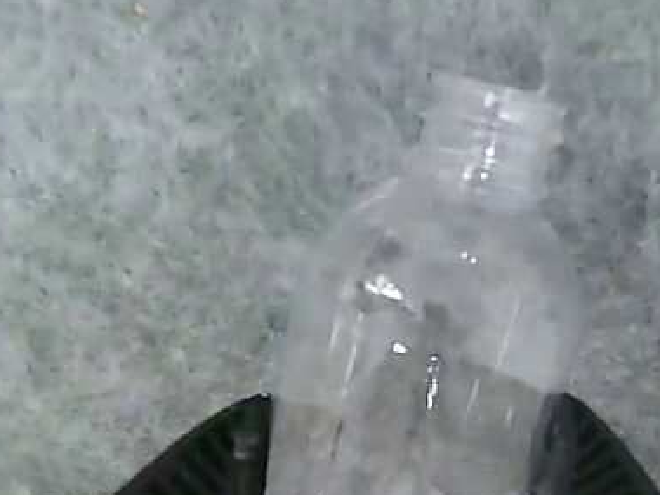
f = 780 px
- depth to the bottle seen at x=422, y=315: 0.128 meters
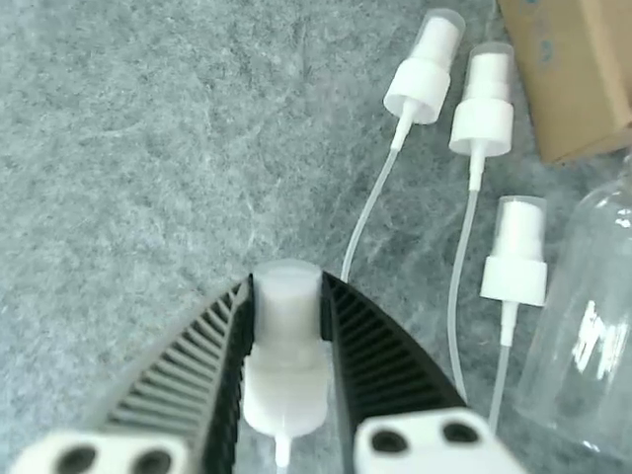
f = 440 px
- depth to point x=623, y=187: 0.174 meters
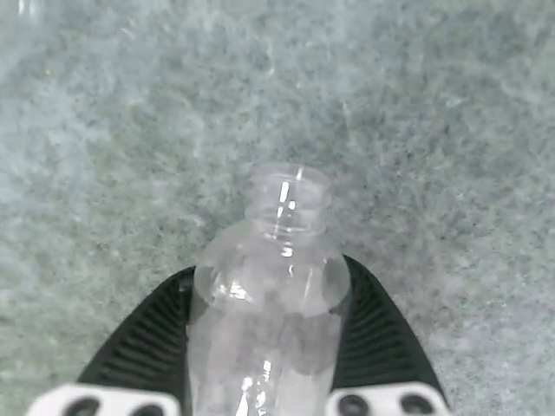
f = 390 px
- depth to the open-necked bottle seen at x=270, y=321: 0.117 meters
